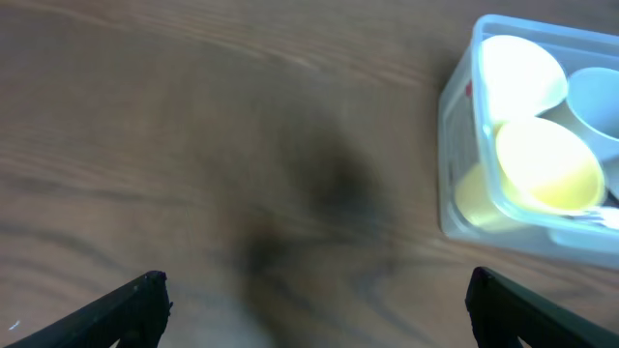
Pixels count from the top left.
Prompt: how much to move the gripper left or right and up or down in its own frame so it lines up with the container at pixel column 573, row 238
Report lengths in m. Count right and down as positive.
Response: +0.17, +0.05

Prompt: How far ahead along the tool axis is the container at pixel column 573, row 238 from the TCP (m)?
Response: 0.09

